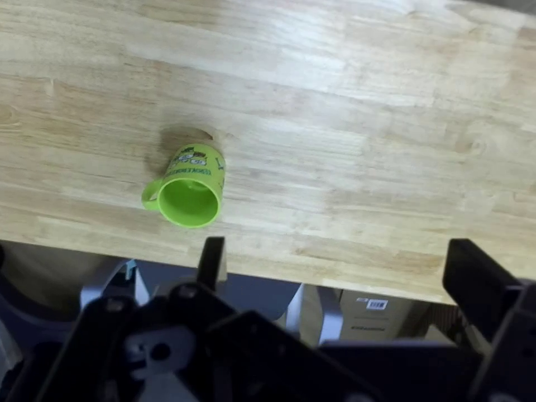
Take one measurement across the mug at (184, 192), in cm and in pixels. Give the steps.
Real size ≈ 12.2 cm
Edge pixels: (170, 221), (209, 146)
Size in the image = √((209 - 170)² + (221 - 146)²) = 85 px
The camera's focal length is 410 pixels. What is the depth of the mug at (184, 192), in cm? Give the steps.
Distance from the camera = focal length · real size / size in the image = 410 · 12.2 / 85 = 58.8 cm
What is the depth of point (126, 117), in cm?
58.2
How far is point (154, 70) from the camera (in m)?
0.541
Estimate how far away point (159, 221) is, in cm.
69.8
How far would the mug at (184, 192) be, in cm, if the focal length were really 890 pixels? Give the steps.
Distance from the camera = focal length · real size / size in the image = 890 · 12.2 / 85 = 127.7 cm
